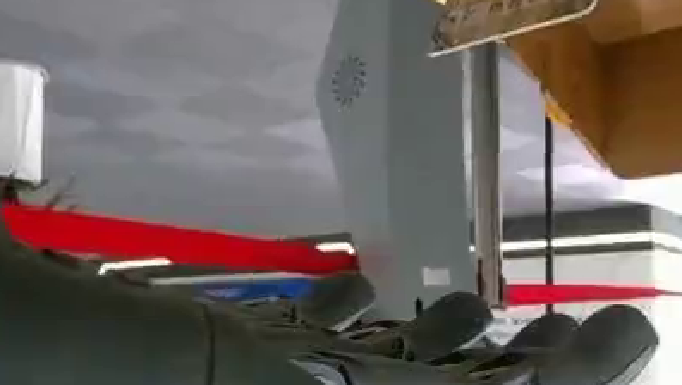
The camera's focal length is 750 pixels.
Q1. Camera-to-spot at pixel column 550, row 4 range?
A1. About 0.17 m.

Q2. does the spot at pixel column 638, row 83 exceed 0.63 m in distance from the camera
Reply YES or NO.
A2. NO.

Q3. What depth does the camera see the spot at pixel column 308, row 260 at?
A3. About 1.22 m.

